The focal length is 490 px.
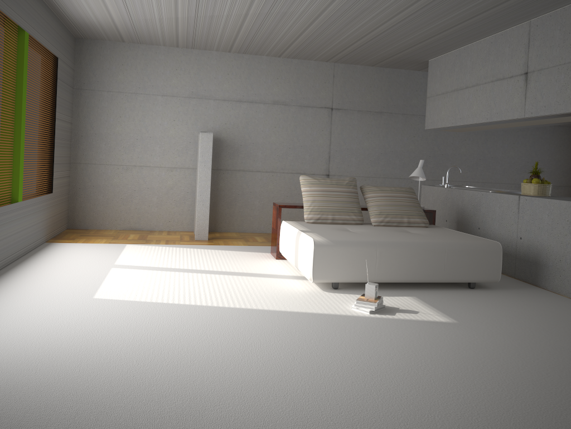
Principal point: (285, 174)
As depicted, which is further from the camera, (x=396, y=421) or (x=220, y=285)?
(x=220, y=285)

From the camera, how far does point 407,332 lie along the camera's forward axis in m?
3.81

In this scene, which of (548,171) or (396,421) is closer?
(396,421)

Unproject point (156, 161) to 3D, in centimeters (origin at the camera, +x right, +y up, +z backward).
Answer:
(-220, 23, -842)

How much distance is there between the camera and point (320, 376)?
116 inches

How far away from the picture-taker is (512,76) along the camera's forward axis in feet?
20.6

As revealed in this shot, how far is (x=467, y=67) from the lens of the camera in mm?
7283

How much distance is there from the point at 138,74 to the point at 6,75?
2.92 metres

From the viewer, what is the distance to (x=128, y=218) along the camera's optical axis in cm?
835

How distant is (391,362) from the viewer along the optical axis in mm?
3203

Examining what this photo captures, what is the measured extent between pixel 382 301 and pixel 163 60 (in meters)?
5.81

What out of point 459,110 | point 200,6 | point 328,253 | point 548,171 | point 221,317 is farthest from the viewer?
point 548,171

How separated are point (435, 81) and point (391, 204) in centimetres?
283

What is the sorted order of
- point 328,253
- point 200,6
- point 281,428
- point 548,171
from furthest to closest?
point 548,171
point 200,6
point 328,253
point 281,428

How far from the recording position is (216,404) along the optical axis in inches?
100

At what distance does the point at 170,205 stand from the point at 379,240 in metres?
4.50

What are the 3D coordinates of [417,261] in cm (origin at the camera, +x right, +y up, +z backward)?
(138, -90, -513)

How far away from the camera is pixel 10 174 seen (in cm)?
556

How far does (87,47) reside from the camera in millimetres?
8128

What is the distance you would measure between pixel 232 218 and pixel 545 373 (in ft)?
20.2

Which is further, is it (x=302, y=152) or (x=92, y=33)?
(x=302, y=152)

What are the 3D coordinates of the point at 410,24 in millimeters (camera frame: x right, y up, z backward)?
(1623, 1952, -6418)

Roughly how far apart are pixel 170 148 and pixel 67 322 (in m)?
5.05
